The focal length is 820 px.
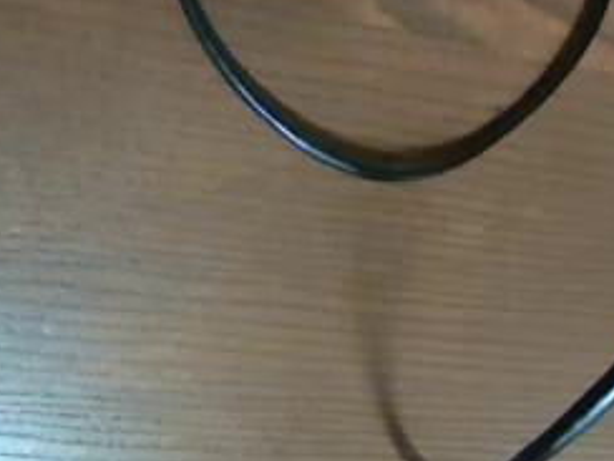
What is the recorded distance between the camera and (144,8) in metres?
0.206

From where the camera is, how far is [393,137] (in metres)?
0.246

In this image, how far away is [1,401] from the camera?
8.15 inches

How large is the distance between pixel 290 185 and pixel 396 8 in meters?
0.057

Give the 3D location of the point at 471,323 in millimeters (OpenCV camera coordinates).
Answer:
(51, 30, 273)

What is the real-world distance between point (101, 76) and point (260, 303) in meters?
0.078

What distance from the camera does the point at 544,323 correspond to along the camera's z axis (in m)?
0.286

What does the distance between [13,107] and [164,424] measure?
0.098 m

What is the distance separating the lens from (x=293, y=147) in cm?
23.2

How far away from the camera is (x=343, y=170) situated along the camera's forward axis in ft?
0.790

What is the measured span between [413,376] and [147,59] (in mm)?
130

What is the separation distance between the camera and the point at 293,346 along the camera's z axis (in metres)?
0.244

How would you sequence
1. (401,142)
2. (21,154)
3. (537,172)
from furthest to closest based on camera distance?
1. (537,172)
2. (401,142)
3. (21,154)

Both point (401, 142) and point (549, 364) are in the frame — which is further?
point (549, 364)

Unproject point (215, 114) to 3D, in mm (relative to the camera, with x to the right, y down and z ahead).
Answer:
(-25, -31, 220)

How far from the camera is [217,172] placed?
224 mm

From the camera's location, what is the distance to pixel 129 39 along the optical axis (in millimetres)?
206

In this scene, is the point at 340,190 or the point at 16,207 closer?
the point at 16,207

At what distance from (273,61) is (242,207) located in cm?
4.0

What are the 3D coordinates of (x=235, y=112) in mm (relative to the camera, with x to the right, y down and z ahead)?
(-20, -32, 223)

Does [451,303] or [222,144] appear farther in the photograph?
[451,303]

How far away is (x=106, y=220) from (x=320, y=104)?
68 millimetres

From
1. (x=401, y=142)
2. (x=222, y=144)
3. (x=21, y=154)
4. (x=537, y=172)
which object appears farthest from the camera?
(x=537, y=172)
